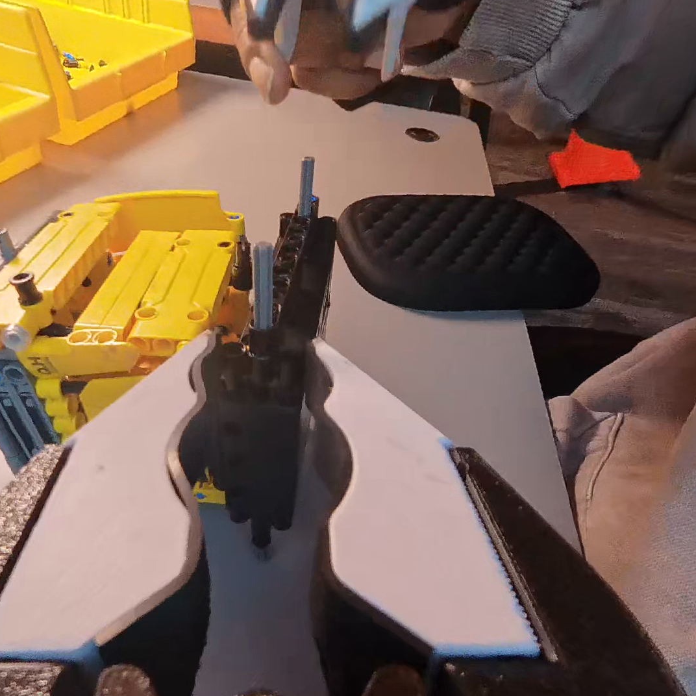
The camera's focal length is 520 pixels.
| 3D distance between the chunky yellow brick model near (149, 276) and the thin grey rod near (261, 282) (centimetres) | 6.6 |
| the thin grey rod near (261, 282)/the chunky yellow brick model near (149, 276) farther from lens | chunky yellow brick model |
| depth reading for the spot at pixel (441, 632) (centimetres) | 6.4 |
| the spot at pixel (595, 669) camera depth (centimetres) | 6.3 |
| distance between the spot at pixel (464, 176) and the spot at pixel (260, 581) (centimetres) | 43.5 |
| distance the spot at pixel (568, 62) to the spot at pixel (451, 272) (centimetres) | 12.1 |
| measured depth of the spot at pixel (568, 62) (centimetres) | 30.4 |
